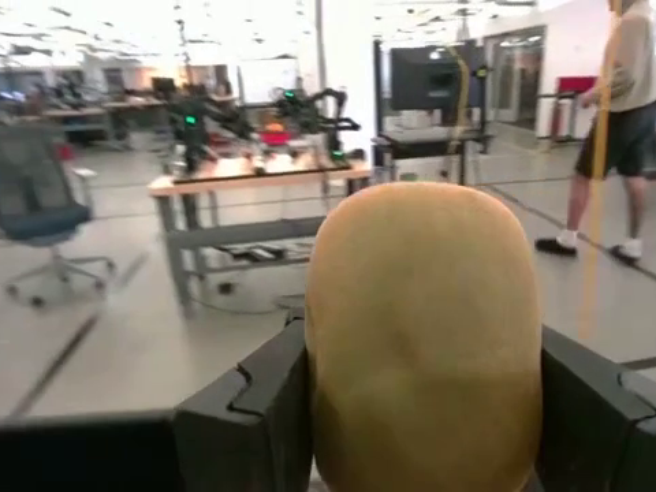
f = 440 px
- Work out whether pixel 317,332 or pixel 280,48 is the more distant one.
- Pixel 280,48
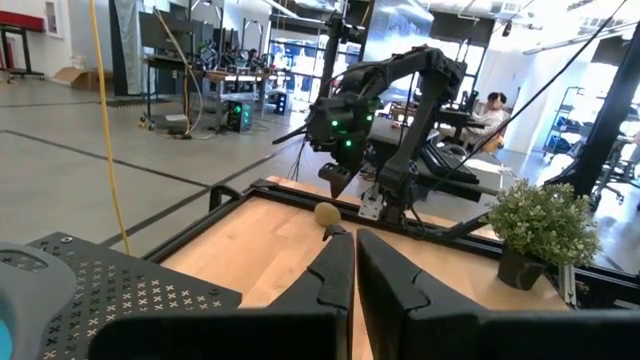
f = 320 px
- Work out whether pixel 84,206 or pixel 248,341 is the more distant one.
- Pixel 84,206
